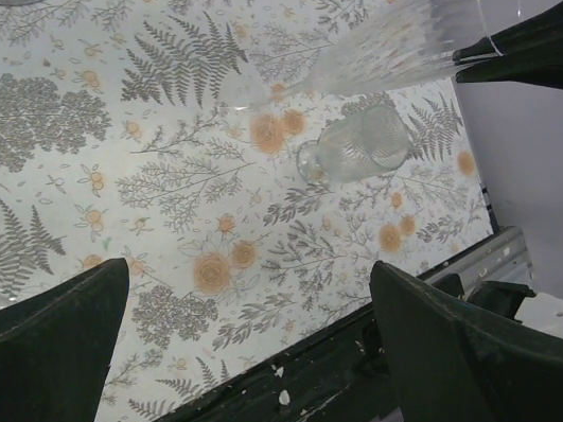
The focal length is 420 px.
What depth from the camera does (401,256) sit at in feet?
1.878

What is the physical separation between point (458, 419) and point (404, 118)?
56.8cm

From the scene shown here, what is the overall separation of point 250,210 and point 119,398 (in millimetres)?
223

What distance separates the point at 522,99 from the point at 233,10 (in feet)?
1.534

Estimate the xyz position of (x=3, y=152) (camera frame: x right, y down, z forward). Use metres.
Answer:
(-0.233, -0.049, 0.332)

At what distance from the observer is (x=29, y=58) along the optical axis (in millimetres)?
352

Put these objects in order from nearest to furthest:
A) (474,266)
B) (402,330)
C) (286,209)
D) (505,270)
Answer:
(402,330), (286,209), (474,266), (505,270)

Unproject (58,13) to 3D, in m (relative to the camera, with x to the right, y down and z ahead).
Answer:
(-0.205, -0.182, 0.370)

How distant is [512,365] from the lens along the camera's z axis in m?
0.071

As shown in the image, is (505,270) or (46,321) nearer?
(46,321)

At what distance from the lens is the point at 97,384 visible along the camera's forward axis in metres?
0.117

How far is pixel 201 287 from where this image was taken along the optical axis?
16.25 inches

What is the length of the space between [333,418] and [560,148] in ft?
1.690

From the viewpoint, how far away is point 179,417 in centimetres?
39.0

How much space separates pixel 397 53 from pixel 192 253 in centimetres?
26.6

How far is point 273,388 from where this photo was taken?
0.445m

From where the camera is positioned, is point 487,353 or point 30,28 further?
point 30,28

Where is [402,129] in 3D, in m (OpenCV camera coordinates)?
(0.121, -0.081, 0.429)

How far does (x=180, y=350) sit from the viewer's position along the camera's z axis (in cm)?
39.2

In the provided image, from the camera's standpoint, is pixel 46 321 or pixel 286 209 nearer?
pixel 46 321

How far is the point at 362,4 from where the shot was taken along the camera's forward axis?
593mm

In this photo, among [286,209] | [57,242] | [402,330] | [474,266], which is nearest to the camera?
[402,330]

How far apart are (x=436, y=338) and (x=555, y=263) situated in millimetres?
738
